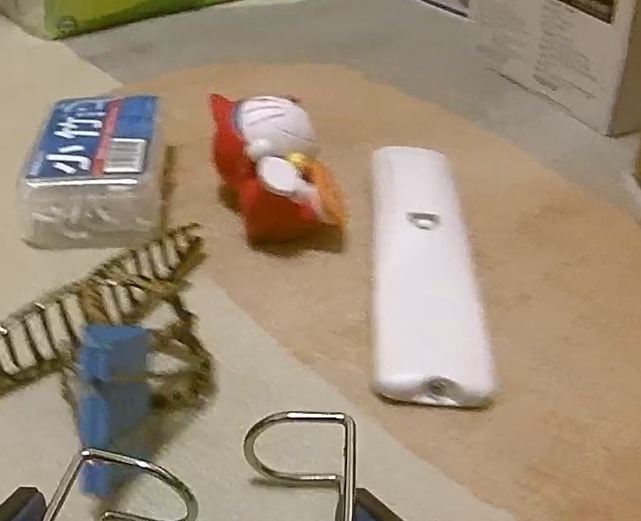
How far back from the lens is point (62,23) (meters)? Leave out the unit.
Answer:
0.446
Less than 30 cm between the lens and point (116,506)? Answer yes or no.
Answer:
Yes.
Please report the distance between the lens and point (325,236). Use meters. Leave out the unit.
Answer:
0.271
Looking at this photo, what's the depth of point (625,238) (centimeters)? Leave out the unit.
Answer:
29.0
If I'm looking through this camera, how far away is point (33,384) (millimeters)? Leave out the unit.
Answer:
197
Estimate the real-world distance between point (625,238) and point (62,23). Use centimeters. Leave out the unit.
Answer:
39.1
